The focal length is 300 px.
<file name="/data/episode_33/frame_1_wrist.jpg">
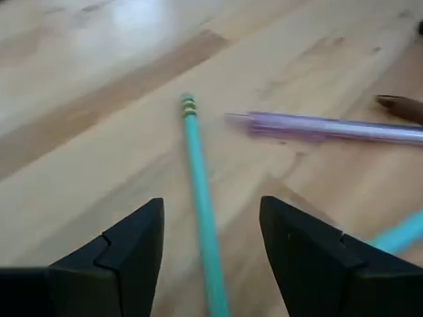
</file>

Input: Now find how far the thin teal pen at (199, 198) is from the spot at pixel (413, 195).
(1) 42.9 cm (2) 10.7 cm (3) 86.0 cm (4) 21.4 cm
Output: (2) 10.7 cm
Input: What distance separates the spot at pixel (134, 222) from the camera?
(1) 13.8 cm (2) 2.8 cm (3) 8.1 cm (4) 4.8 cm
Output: (3) 8.1 cm
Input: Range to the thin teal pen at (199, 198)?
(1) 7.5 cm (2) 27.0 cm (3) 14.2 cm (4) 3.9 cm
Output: (3) 14.2 cm
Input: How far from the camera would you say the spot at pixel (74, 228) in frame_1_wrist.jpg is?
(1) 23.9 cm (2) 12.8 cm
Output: (2) 12.8 cm
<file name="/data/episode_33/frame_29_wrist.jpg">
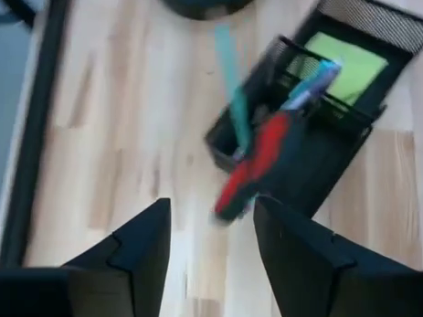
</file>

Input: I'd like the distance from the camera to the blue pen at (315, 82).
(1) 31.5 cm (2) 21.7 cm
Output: (2) 21.7 cm
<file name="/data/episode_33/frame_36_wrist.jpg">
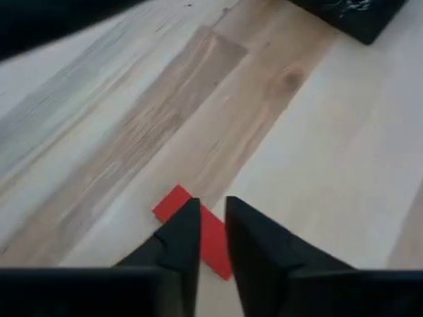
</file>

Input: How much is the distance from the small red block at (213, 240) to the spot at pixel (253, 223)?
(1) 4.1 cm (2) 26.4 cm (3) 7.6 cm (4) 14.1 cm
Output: (3) 7.6 cm
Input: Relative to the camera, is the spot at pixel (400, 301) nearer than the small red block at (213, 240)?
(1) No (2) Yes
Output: (2) Yes
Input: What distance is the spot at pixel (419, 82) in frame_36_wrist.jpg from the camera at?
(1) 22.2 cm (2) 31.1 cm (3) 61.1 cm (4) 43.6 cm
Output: (1) 22.2 cm
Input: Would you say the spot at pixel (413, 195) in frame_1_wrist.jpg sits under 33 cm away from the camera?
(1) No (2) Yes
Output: (2) Yes
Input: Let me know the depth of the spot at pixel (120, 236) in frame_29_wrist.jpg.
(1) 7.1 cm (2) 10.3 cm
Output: (1) 7.1 cm
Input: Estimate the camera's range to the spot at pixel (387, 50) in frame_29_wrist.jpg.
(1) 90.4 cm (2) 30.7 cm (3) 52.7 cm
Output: (2) 30.7 cm
